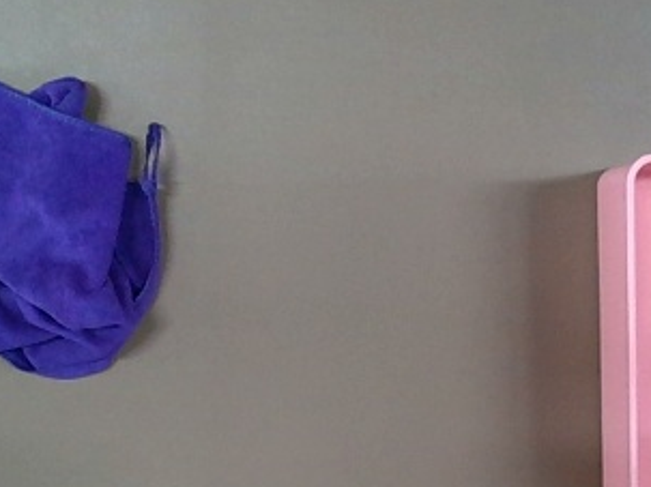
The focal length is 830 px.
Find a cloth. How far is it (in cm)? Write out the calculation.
Location: (33, 228)
Endpoints: (30, 373), (43, 83)
Apparent size = √((43 − 30)² + (373 − 83)²) = 290 px
True size ≈ 19.6 cm
Depth = focal length × true size ÷ apparent size = 830 × 19.6 ÷ 290 = 56.1 cm
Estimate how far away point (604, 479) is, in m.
0.599
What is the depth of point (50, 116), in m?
0.536
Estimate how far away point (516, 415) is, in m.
0.595
